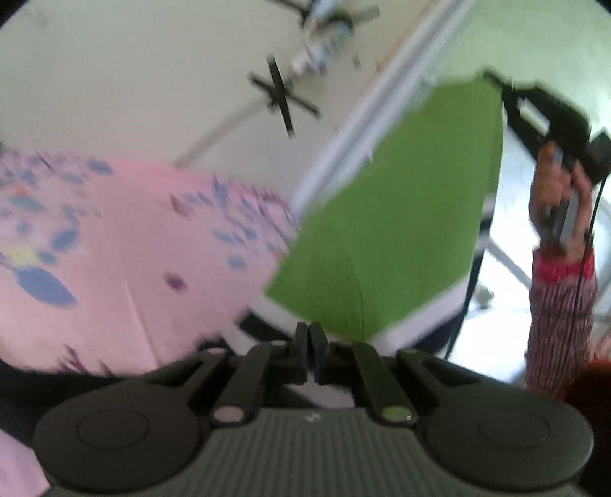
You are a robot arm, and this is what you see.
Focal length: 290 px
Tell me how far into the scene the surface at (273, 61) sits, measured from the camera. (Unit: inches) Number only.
17.9
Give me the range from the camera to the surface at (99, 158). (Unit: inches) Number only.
13.9
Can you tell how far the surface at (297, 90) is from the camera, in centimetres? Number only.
54.8
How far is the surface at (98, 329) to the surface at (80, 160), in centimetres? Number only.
33.8
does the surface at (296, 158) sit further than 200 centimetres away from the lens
No
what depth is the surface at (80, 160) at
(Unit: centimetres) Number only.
32.4
